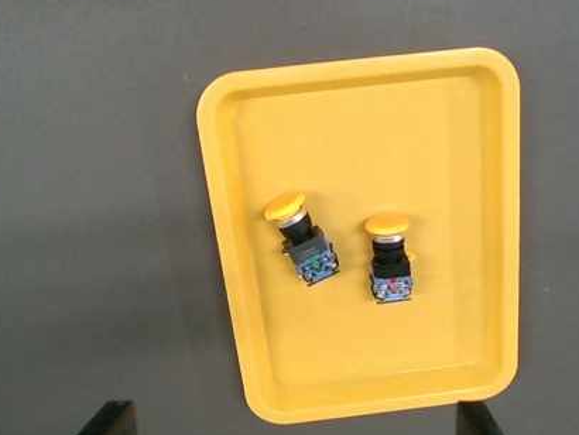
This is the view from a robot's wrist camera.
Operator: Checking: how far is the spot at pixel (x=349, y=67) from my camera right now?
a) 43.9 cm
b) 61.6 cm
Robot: a)
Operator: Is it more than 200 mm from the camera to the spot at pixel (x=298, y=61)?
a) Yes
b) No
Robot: a)
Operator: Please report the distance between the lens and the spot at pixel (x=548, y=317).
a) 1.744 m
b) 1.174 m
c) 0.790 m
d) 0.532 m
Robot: d)
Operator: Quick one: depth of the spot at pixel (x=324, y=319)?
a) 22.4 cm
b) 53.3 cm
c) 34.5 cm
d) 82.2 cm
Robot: b)
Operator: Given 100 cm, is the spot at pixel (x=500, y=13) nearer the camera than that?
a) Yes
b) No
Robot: a)
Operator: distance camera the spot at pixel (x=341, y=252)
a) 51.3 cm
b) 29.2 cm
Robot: a)
